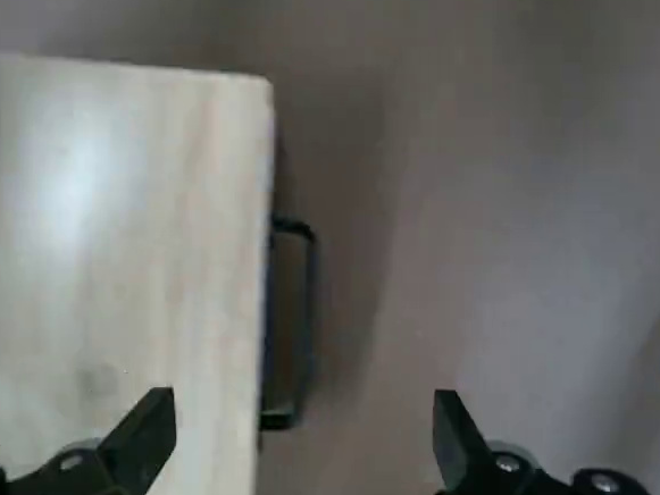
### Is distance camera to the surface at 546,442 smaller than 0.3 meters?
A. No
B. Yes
A

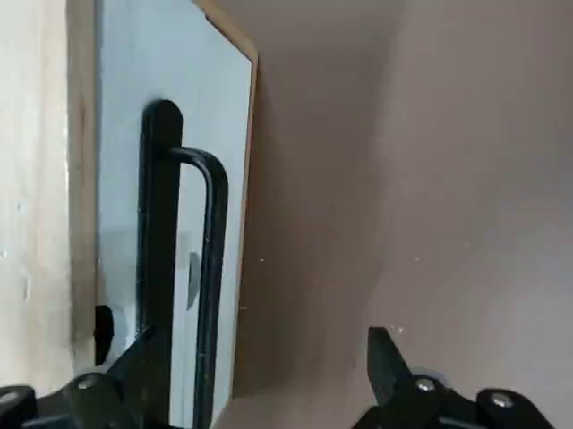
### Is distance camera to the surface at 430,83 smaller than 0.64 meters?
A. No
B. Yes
B

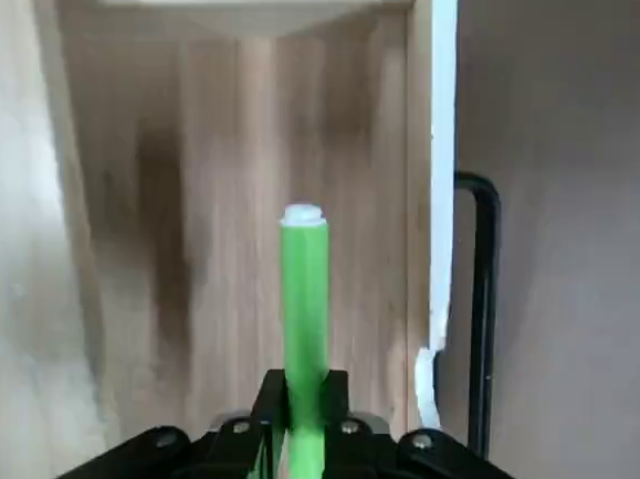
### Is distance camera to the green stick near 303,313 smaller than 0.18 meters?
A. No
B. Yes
B

